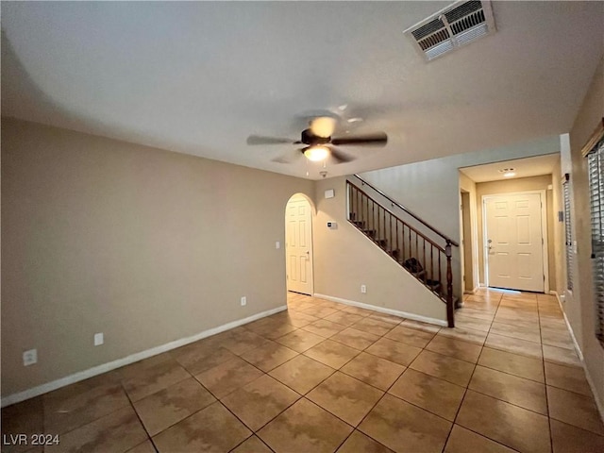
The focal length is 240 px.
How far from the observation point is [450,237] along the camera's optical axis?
4.31 meters

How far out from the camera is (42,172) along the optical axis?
2234 mm

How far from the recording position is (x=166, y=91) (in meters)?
1.76

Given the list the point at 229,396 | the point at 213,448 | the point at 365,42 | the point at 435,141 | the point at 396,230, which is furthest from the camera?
the point at 396,230

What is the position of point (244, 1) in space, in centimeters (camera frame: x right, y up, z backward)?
(-25, 100, -107)

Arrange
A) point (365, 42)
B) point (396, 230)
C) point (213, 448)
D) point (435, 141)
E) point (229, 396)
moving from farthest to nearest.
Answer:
point (396, 230) > point (435, 141) > point (229, 396) > point (213, 448) > point (365, 42)

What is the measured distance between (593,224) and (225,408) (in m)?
3.30

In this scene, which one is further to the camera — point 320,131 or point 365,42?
point 320,131

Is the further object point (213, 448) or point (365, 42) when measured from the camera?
point (213, 448)

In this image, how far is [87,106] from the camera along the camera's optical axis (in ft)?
6.38

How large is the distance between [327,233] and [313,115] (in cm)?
300

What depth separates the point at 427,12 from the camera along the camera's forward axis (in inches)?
45.3

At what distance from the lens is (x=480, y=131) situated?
2617 mm

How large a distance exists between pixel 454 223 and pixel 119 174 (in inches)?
197

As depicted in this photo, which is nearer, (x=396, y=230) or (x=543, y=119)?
(x=543, y=119)

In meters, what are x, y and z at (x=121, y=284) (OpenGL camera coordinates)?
(-2.00, -0.64, -2.66)

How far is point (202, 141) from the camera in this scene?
275cm

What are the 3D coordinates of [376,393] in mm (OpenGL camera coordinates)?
(649, -1459, -2109)

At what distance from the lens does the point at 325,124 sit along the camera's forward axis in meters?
2.20

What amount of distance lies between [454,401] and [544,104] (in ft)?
8.53

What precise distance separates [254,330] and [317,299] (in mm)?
1802

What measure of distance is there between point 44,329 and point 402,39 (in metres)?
3.65

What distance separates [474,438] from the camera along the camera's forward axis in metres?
1.63
